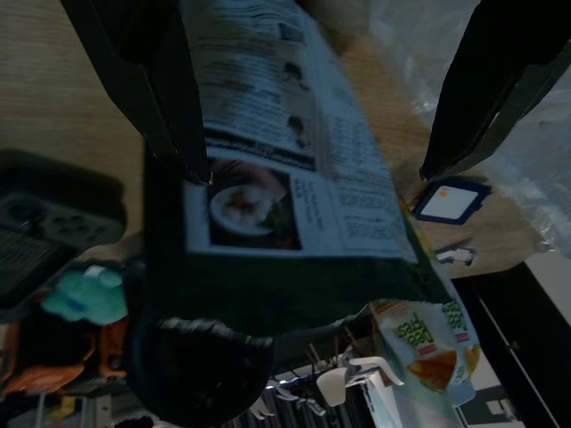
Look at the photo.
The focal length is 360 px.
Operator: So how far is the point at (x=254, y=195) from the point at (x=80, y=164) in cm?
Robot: ~19.3 cm
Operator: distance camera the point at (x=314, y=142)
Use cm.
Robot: ~15.7 cm
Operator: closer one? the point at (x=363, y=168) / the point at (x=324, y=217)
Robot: the point at (x=324, y=217)
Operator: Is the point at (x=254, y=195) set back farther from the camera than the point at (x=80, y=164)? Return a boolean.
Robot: false
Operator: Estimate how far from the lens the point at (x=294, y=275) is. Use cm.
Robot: ~12.5 cm
